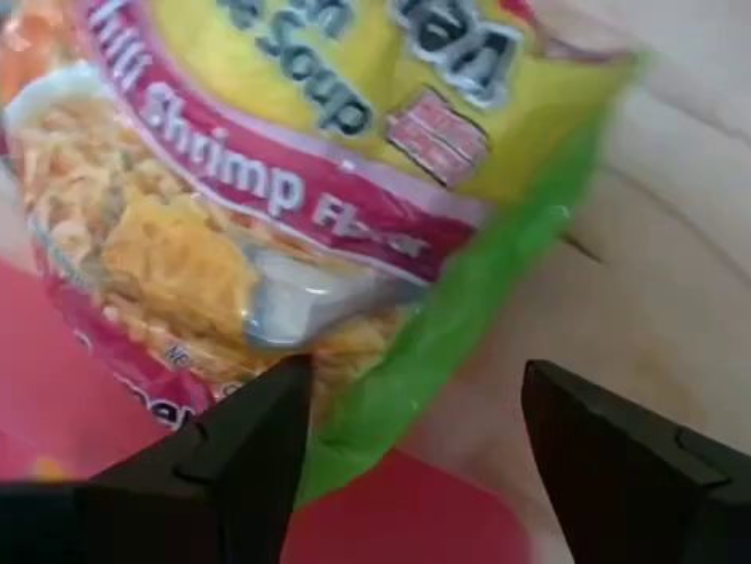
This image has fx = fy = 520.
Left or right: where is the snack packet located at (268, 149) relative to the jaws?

left

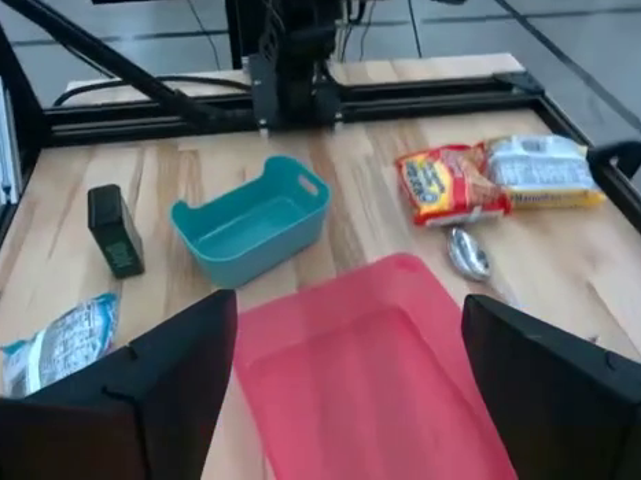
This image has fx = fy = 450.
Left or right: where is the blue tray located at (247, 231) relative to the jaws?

left

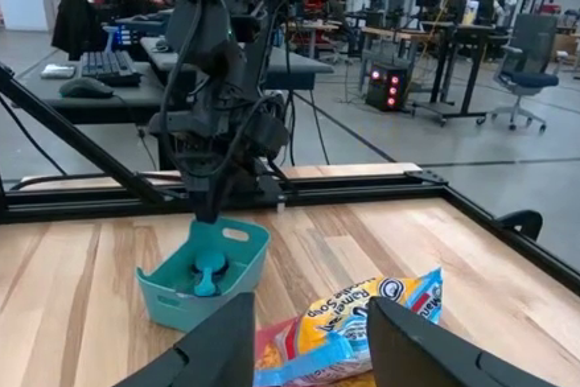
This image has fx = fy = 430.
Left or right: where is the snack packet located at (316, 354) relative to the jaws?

right

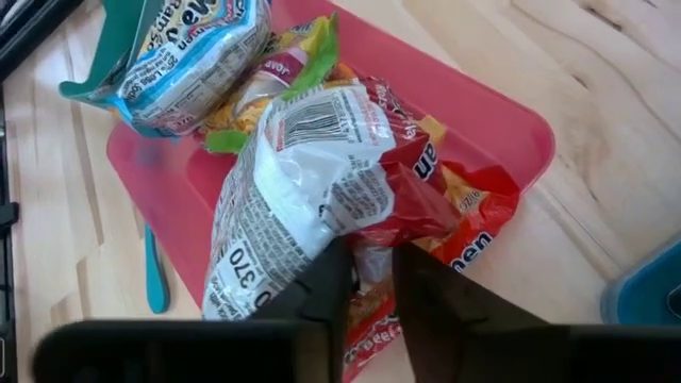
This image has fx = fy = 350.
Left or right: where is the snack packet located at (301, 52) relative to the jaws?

left

